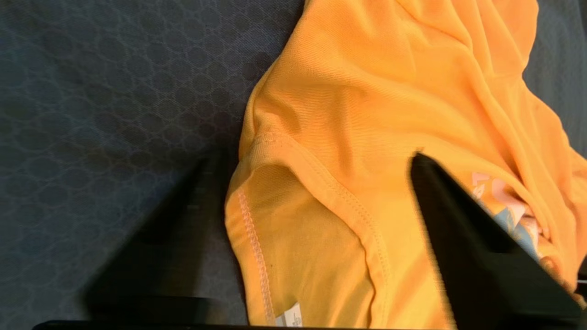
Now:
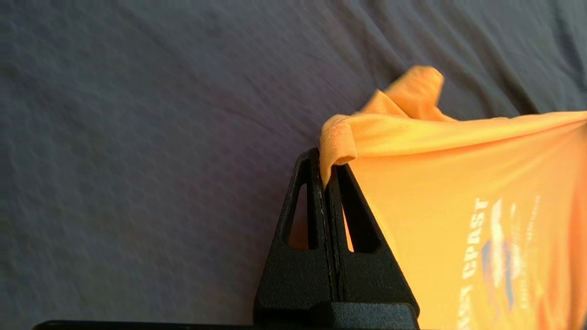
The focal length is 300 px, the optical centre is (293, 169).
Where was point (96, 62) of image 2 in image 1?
out of view
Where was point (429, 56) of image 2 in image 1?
out of view
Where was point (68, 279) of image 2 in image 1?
out of view
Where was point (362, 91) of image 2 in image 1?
out of view
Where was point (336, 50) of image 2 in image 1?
out of view
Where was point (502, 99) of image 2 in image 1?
out of view
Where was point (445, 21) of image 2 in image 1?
out of view
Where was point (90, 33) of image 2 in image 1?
out of view
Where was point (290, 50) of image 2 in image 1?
out of view
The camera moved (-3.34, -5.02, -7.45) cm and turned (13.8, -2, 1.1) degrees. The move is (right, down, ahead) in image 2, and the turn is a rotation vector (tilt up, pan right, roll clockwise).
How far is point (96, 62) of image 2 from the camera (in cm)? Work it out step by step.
Same point in image 1: out of view, so can't triangulate
Depth by eye: about 11.8 cm
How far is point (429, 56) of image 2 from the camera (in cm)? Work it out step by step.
Same point in image 1: out of view, so can't triangulate
Depth by eye: about 25.8 cm
